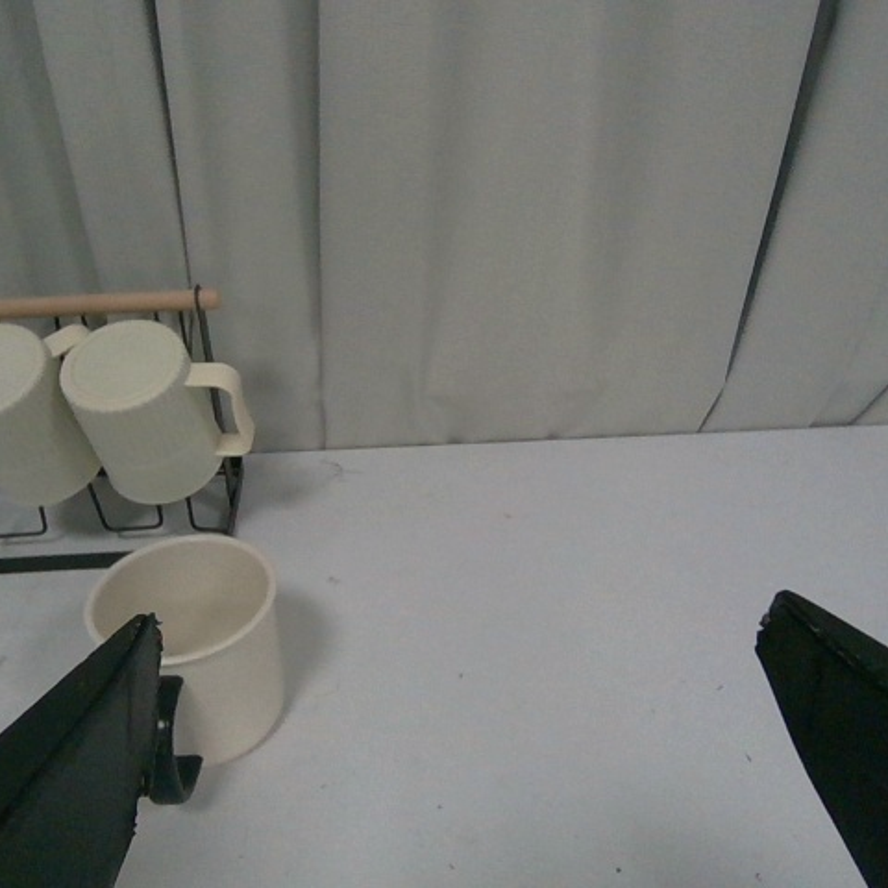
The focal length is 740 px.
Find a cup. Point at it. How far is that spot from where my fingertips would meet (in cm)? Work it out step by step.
Where the fingertips would meet: at (428, 618), depth ~ 10.0 cm
Cup: at (208, 583), depth ~ 42.1 cm
Forward = object depth - fingertip depth = 42.1 - 10.0 = 32.1 cm
Right of the fingertips ~ -10.1 cm
Down from the fingertips ~ 5.2 cm
Distance = sqrt(forward**2 + right**2 + down**2) = sqrt(32.1**2 + (-10.1)**2 + 5.2**2) = 34.1 cm
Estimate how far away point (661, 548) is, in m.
0.535
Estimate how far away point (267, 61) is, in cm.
46.2
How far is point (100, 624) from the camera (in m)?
0.373
